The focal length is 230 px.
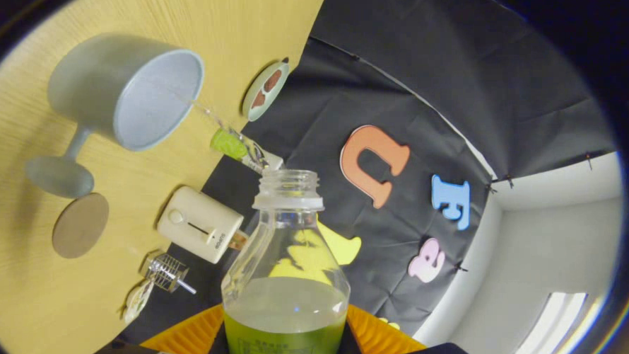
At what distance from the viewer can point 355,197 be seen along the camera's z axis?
33.14 inches

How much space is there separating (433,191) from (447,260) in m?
0.450

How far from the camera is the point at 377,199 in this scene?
87.5 cm

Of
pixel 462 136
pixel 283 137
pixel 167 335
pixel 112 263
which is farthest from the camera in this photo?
pixel 462 136

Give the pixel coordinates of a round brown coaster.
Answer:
(80, 224)

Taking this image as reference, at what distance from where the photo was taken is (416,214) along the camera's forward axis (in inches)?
37.09

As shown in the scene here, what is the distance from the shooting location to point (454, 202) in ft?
3.390

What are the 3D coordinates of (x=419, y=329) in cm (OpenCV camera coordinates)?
(68.4, 99.2, 95.4)

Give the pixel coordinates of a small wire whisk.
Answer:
(167, 273)

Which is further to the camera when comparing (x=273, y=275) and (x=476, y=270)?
(x=476, y=270)

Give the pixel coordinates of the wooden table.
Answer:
(169, 23)

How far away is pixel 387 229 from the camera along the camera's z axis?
88.1 cm

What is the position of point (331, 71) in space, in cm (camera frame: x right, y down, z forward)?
(7.9, -49.1, 82.7)

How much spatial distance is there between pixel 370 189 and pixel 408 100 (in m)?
0.538

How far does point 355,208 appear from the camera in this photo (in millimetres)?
841

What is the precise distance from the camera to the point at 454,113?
0.935 m

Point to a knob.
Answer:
(177, 217)

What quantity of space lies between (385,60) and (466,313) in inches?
76.37

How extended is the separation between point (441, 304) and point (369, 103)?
4.368 feet

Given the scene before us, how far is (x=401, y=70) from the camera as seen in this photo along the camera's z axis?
852mm

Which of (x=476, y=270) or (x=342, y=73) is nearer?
(x=342, y=73)

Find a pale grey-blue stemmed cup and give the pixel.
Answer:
(126,94)

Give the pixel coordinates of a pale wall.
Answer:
(557, 236)
